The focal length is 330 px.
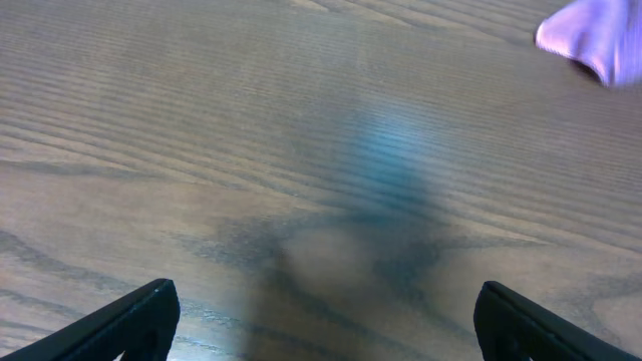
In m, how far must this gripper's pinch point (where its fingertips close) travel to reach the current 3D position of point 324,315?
0.10

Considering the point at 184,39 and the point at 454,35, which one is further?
the point at 454,35

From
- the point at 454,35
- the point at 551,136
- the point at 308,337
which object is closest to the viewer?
the point at 308,337

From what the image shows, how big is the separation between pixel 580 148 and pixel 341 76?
0.618ft

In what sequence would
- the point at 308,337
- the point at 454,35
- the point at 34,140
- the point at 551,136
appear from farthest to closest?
1. the point at 454,35
2. the point at 551,136
3. the point at 34,140
4. the point at 308,337

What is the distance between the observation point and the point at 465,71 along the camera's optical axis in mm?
266

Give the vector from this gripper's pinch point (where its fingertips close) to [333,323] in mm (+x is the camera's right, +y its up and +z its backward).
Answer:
(7, -45, -84)

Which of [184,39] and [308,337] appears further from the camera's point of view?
[184,39]

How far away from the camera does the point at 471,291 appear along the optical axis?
0.19m

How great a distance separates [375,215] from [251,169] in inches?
3.38

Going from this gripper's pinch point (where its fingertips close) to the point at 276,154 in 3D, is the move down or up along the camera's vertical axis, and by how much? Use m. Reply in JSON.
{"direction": "up", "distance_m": 0.051}

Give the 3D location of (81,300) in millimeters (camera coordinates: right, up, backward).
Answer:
(-131, -64, -174)

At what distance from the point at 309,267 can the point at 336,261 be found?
0.054ft

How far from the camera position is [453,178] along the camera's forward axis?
22.3 cm

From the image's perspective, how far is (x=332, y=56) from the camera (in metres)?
0.26

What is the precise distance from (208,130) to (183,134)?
1.7 centimetres

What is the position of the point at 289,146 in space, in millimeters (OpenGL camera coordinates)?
(-23, 24, -224)

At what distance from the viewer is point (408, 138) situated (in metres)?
0.23

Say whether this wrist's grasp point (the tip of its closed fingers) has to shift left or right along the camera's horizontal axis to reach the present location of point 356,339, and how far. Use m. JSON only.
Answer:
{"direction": "right", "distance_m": 0.019}

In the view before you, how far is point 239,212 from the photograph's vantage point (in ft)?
0.66

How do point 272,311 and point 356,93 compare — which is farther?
point 356,93

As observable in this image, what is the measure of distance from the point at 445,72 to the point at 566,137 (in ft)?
0.34

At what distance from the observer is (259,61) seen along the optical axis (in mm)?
254

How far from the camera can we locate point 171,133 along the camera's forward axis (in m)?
0.22

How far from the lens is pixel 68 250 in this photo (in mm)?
185

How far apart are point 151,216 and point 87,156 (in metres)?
0.06

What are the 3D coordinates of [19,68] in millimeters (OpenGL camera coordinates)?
(-219, 81, -233)
